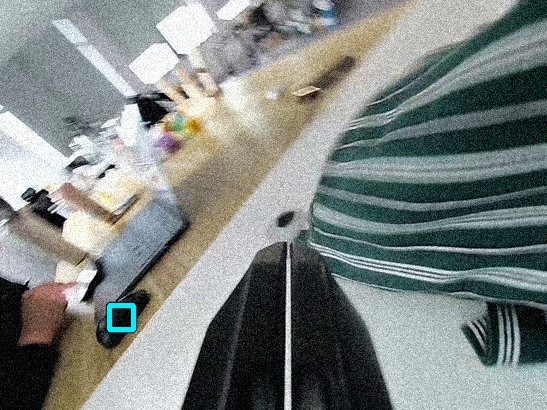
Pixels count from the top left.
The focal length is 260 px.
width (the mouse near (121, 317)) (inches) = 1.9
